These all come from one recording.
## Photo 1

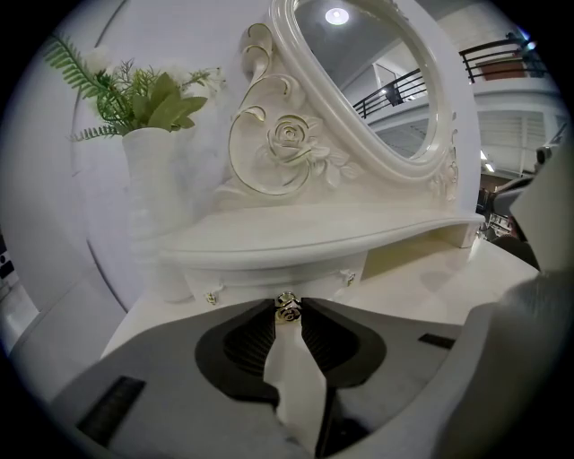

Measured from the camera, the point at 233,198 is 19cm away.
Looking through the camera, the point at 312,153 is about 18cm away.
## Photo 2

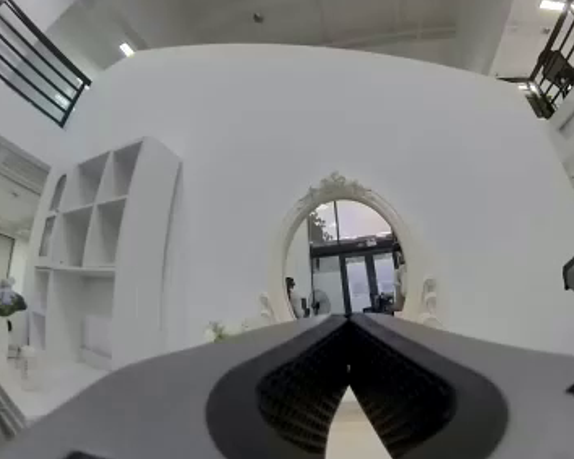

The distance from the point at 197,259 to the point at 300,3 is 489cm.
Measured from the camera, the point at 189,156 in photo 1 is 18cm away.
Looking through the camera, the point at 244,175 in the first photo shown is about 18cm away.
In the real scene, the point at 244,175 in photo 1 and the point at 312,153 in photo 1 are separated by 11cm, point to point.
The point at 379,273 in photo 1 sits 17cm from the camera.
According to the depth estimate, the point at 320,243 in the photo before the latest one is 8cm from the camera.
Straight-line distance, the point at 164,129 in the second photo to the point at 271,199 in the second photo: 107cm.
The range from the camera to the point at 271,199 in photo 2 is 108cm.
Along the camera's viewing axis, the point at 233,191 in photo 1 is 18cm out.
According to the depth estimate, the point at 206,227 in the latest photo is 117cm from the camera.
